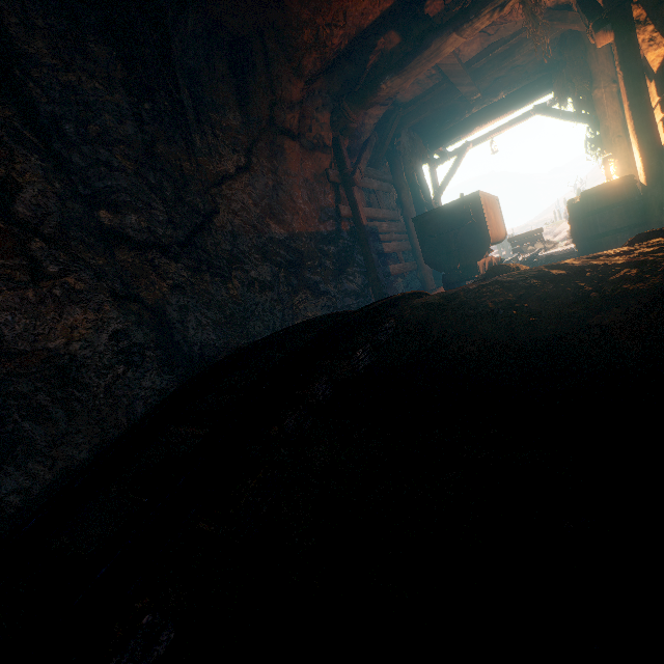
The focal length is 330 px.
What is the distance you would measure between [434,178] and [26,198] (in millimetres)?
12303

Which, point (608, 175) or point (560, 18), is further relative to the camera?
point (560, 18)

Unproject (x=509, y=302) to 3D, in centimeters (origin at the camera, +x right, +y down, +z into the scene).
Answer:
(81, -13, 151)

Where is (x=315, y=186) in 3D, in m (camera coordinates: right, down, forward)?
(-0.32, -2.86, 6.52)

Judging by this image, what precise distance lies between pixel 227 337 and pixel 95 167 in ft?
7.38

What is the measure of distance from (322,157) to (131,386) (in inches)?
213

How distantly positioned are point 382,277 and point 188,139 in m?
4.07

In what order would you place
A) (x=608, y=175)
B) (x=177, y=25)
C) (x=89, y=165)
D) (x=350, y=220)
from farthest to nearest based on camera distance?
(x=350, y=220), (x=608, y=175), (x=177, y=25), (x=89, y=165)

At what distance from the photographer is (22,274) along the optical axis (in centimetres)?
281

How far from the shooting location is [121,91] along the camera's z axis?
3.84 metres

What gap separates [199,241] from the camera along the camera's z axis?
4.38 metres

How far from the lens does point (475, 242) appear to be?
4770 mm

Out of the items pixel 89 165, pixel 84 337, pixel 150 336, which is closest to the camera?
pixel 84 337

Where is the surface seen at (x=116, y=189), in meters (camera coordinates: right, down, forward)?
(-2.33, -1.55, 3.60)

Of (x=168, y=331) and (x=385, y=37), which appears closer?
(x=168, y=331)

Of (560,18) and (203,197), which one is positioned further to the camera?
(560,18)

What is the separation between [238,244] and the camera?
5047mm

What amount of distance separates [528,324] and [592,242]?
4782 mm

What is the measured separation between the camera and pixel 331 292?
270 inches

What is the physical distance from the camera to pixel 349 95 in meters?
5.79

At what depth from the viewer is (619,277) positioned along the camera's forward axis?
1344 mm

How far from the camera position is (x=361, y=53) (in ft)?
18.4

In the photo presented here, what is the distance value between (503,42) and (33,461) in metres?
9.31
